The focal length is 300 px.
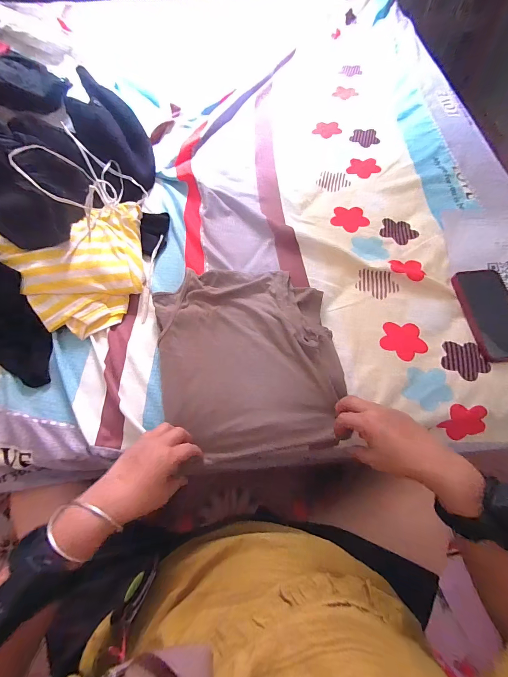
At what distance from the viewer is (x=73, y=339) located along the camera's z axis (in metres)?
0.482

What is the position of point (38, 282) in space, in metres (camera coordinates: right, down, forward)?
(-0.336, -0.087, 0.465)

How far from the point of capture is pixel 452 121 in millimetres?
676

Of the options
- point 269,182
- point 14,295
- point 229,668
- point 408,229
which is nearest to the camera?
point 229,668

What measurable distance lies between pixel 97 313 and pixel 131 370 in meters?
0.115

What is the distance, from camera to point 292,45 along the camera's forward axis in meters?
0.795

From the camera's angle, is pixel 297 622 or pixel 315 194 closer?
pixel 297 622

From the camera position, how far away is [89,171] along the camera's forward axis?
0.557 m

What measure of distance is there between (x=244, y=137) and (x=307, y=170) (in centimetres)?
17.8

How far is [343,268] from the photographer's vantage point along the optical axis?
53.1cm

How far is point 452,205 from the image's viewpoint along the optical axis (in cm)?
57.2

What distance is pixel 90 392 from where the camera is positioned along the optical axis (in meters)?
0.448

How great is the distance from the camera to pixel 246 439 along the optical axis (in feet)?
1.384

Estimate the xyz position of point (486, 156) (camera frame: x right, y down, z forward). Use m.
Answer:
(0.479, -0.376, 0.617)

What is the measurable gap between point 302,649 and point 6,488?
0.436 meters

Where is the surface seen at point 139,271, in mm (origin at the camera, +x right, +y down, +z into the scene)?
(-199, -116, 517)

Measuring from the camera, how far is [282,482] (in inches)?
34.64

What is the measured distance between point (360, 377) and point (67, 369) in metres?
0.448

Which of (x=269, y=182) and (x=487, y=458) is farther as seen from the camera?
(x=487, y=458)

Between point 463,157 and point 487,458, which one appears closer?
point 463,157

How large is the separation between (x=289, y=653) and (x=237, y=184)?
0.690 m

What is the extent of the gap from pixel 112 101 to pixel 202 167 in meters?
0.210

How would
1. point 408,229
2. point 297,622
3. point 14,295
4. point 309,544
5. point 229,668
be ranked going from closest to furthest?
point 229,668 → point 297,622 → point 309,544 → point 14,295 → point 408,229
